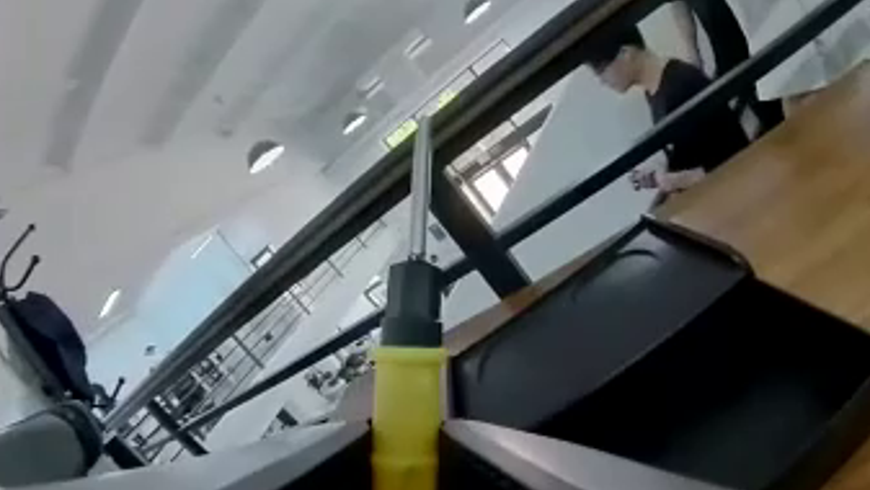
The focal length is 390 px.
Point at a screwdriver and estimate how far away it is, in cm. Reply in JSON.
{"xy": [409, 462], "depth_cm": 10.0}
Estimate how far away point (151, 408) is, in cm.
128.2
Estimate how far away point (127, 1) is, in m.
2.431
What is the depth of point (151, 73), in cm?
325.7
